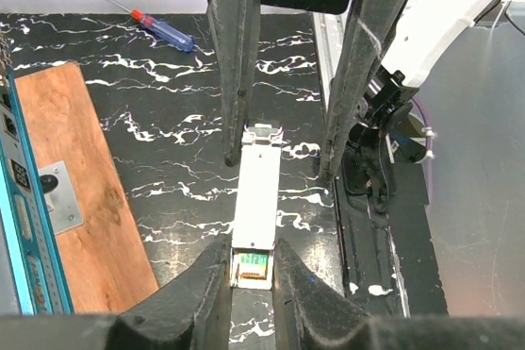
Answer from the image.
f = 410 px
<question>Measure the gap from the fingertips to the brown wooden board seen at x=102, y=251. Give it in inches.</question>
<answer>15.8 in.</answer>
